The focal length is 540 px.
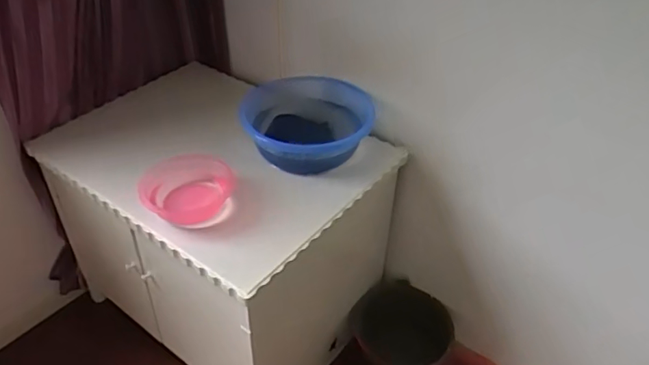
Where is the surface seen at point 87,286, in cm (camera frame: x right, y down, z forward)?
(-80.1, 35.3, 178.2)

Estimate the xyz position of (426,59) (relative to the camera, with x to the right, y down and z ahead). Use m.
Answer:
(0.287, -0.348, 1.520)

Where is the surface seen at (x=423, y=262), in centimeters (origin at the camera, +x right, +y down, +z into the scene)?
(30.3, 24.6, 166.3)

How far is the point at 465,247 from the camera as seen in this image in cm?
163.1

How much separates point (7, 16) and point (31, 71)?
0.460ft

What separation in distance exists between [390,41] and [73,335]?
4.444 ft

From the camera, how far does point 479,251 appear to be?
163.0cm

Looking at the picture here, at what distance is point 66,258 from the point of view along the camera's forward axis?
5.556 feet

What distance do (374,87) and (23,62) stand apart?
979 mm

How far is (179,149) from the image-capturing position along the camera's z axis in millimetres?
1311

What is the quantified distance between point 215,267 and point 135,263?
0.31 m

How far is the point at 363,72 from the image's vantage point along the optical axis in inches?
65.87

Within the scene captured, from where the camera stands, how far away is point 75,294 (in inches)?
70.08

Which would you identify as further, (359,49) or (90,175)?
(359,49)

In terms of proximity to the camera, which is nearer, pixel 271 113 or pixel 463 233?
pixel 271 113

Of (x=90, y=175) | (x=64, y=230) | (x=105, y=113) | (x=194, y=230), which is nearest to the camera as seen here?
(x=194, y=230)

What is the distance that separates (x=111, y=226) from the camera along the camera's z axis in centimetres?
128.5

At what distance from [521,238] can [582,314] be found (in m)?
0.27

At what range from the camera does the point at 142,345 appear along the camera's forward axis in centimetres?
166.5

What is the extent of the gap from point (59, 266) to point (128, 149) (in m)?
0.61

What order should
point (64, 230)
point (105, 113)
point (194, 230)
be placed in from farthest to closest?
1. point (64, 230)
2. point (105, 113)
3. point (194, 230)

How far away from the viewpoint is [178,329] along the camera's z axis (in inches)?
59.17

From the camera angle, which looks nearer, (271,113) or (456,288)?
(271,113)
